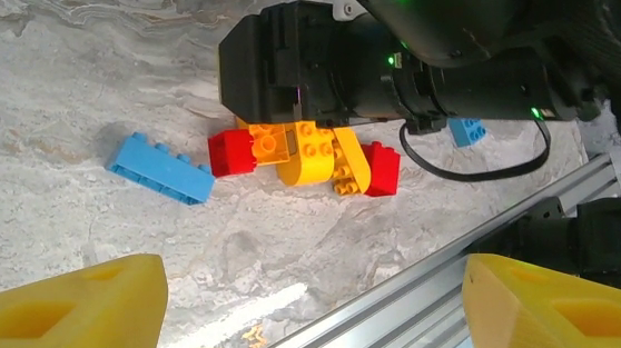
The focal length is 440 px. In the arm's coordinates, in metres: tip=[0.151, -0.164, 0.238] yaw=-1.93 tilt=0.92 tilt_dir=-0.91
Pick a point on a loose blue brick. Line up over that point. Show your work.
Loose blue brick: pixel (158, 169)
Going straight down, the gripper lands at: (110, 257)
Gap right in the image ≈ 0.017 m
Gap up in the image ≈ 0.054 m
Image right, in the arm's axes = (cos(yaw), sin(yaw)) = (cos(-1.93), sin(-1.93)) = (-0.352, -0.936)
Image up, in the arm's axes = (-sin(yaw), cos(yaw)) = (0.936, -0.352)
Move = gap right × image right + gap up × image up = 0.017 × (-0.352, -0.936) + 0.054 × (0.936, -0.352) = (0.045, -0.035) m
Target = tip + move = (0.151, -0.164) + (0.045, -0.035) = (0.196, -0.199) m
Length of the move = √(0.045² + (-0.035)²) = 0.057 m
Already lined up (within 0.02 m)? 0.057 ≥ 0.02, so no
